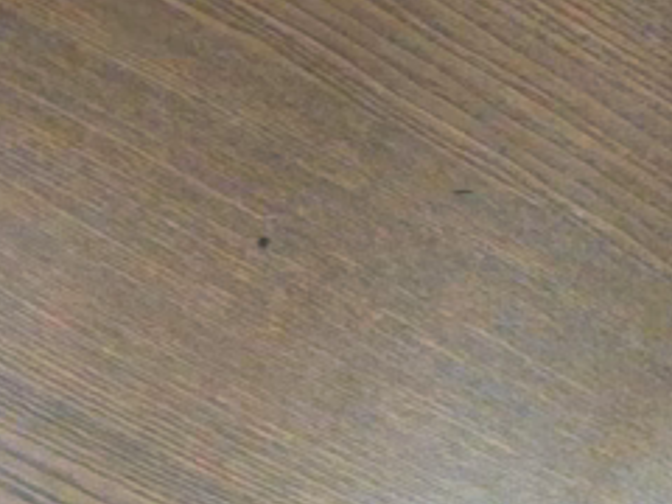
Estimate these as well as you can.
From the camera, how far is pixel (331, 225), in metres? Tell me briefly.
Relative to the camera, pixel (331, 225) sits at a depth of 0.285m.
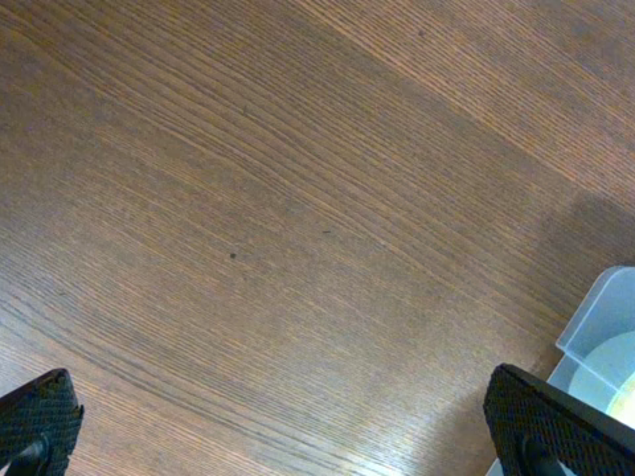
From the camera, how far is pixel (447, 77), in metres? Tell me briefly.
Relative to the camera, pixel (447, 77) sits at a depth of 0.281m.
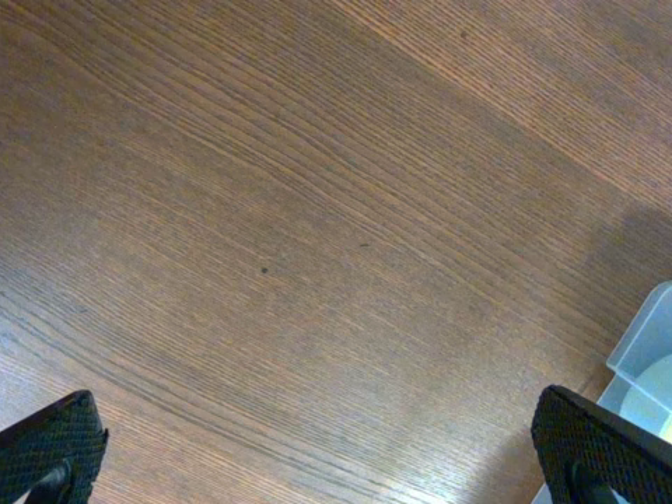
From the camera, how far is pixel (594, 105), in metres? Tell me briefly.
Relative to the camera, pixel (594, 105) sits at a depth of 0.285m.
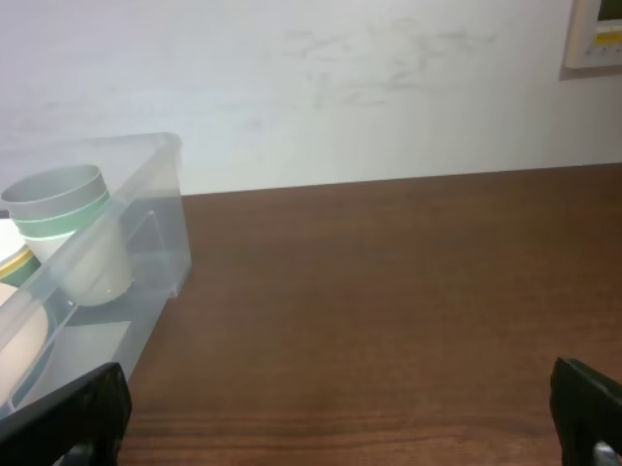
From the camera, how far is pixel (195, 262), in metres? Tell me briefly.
Relative to the camera, pixel (195, 262) sits at a depth of 0.465m.
